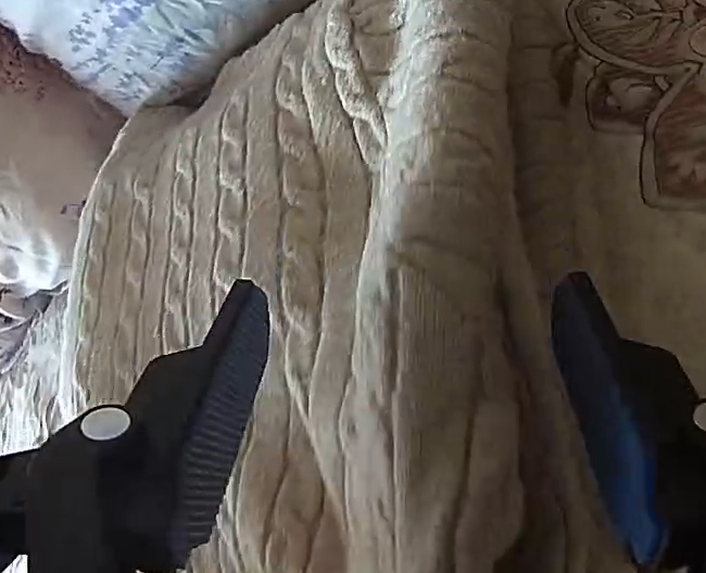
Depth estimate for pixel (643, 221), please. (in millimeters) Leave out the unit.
152
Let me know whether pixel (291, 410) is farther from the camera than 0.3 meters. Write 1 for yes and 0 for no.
0
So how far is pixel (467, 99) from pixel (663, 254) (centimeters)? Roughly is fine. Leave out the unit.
6
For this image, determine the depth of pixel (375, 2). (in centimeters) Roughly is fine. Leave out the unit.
18
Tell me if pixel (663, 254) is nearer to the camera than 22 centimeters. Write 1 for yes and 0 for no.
1
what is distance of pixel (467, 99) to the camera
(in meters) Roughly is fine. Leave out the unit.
0.14
